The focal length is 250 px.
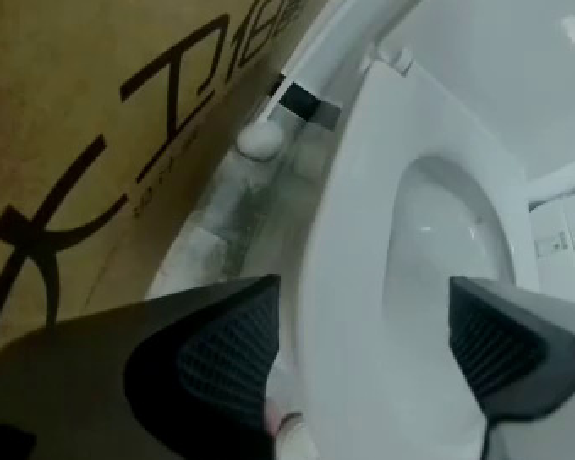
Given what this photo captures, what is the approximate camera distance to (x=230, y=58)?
144mm

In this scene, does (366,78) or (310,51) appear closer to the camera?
(366,78)

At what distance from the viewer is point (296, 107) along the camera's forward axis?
0.652m

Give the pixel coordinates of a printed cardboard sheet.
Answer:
(24, 65)

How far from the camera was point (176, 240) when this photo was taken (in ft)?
1.639

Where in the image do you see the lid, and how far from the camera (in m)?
(565, 14), 0.095 m

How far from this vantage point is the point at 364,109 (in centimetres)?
19.1

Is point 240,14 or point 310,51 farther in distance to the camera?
point 310,51

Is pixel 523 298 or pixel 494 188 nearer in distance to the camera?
pixel 523 298

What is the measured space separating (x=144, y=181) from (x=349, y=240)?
13.1 cm

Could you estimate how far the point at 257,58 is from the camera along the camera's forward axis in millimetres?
210

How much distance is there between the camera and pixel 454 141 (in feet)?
0.752

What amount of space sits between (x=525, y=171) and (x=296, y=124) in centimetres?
56.8

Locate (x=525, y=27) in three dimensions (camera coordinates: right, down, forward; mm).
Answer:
(240, -202, 132)

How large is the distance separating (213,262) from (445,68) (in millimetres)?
506

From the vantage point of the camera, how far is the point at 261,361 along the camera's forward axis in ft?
0.323

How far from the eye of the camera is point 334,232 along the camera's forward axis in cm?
16.8

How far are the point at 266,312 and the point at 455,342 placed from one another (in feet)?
0.233

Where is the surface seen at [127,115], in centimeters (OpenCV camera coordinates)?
(-6.1, -3.7, 8.6)
